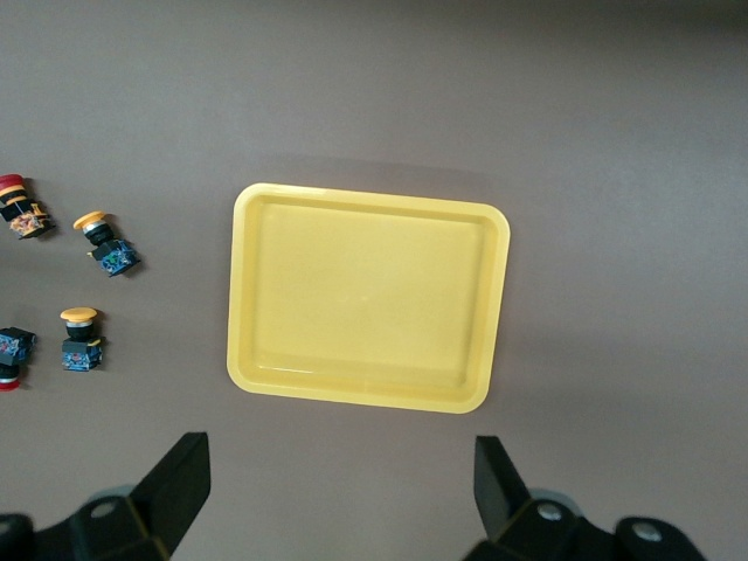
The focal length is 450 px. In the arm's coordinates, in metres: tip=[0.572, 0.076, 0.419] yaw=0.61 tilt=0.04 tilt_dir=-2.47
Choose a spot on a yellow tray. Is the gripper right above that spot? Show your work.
Yellow tray: at (368, 299)
Where the gripper would land: (378, 289)
Gap right in the picture ≈ -0.013 m
Gap up in the picture ≈ -0.013 m
Picture right, in the arm's axes = (cos(yaw), sin(yaw)) = (cos(0.61), sin(0.61)) = (0.820, 0.573)
Picture up, in the arm's axes = (-sin(yaw), cos(yaw)) = (-0.573, 0.820)
Move = gap right × picture right + gap up × picture up = -0.013 × (0.820, 0.573) + (-0.013) × (-0.573, 0.820) = (-0.003, -0.018) m
New position = tip + move = (0.572, 0.076) + (-0.003, -0.018) = (0.569, 0.058) m
Distance to move = √((-0.003)² + (-0.018)²) = 0.018 m
Lined up (within 0.02 m)? 0.018 < 0.02, so yes
